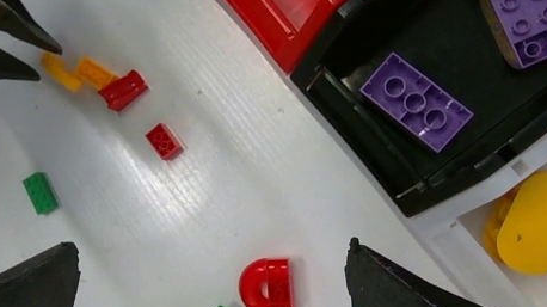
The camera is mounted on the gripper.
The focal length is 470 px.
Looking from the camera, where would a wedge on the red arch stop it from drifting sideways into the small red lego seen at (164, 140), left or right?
Left.
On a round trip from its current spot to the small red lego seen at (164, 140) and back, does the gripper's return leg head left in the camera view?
No.
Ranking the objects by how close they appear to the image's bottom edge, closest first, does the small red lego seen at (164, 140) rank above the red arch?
No.
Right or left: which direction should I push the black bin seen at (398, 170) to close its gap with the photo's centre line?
Left.
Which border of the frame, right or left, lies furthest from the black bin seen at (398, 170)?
Left.
